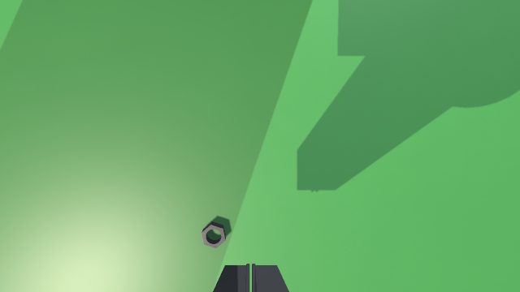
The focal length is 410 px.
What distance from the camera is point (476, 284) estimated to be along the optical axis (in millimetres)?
190

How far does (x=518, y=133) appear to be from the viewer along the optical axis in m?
0.18

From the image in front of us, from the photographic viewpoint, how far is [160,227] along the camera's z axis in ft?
0.60

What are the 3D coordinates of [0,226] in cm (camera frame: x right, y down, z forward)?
(-11.7, 3.6, 18.3)

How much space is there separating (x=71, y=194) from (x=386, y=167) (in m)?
0.14

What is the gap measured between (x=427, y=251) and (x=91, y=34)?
17.8cm

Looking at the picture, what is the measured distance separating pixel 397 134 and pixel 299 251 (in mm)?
69

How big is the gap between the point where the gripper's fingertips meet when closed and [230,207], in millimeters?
56

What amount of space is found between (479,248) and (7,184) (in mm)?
215

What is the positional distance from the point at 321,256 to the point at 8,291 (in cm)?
14.5

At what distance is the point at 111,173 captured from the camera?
0.593ft

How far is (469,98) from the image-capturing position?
17.9 cm

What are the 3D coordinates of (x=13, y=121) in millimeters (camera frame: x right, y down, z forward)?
(-107, -11, 177)

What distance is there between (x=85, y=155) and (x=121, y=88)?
34mm

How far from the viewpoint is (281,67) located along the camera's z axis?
0.18 m

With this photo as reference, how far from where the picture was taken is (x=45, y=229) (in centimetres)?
18.4

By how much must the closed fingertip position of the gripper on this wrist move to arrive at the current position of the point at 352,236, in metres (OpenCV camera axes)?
(0.045, -0.005, 0.054)

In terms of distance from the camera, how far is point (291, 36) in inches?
6.86

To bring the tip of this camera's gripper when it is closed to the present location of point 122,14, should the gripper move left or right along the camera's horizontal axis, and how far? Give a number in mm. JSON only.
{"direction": "left", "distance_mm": 55}

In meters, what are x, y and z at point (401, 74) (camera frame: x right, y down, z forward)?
(0.061, -0.031, 0.177)

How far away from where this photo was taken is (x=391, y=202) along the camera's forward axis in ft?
0.60
